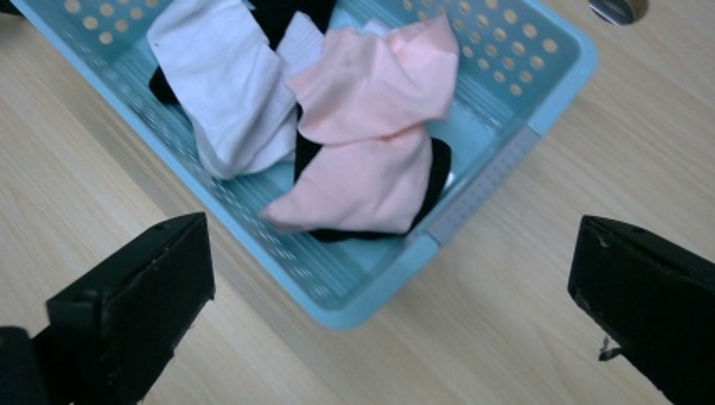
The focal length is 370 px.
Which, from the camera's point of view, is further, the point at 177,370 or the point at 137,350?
the point at 177,370

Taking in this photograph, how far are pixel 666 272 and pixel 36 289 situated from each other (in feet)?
1.13

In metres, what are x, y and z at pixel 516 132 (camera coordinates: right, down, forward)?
(0.086, -0.037, 0.196)

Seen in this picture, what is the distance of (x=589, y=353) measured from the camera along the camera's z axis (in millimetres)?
241

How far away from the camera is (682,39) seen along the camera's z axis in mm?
293

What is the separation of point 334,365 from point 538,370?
13.4 cm

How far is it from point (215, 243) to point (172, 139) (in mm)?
77

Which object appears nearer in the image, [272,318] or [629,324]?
[629,324]

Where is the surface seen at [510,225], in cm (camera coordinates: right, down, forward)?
(10.9, 1.7, 26.1)

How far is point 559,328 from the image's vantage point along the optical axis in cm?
24.5

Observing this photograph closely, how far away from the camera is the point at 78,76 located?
0.966ft

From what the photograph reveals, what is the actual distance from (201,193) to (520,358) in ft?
0.73

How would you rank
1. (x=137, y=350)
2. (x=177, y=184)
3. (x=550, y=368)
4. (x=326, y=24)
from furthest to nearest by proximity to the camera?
1. (x=326, y=24)
2. (x=177, y=184)
3. (x=550, y=368)
4. (x=137, y=350)

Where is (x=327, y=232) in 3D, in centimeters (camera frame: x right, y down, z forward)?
(-1.9, 2.0, 24.5)

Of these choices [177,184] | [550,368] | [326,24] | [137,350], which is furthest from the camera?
[326,24]

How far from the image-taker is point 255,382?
0.788 feet

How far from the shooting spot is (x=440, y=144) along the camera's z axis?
0.836 ft

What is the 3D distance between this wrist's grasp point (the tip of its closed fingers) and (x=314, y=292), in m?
0.10

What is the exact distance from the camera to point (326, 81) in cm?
23.4

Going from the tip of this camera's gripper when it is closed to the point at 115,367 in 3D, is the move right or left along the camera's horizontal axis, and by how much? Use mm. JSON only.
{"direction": "left", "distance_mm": 46}

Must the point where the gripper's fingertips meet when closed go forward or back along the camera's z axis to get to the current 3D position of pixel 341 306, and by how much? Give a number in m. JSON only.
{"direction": "forward", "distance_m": 0.066}

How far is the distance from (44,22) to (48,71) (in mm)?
110

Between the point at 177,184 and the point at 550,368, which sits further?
the point at 177,184

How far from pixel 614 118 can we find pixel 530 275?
14.1 cm

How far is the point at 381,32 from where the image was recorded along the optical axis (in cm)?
28.8

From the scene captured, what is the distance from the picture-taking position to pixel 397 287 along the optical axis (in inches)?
6.78

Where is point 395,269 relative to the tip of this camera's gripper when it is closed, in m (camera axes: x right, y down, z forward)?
(0.009, 0.025, 0.062)
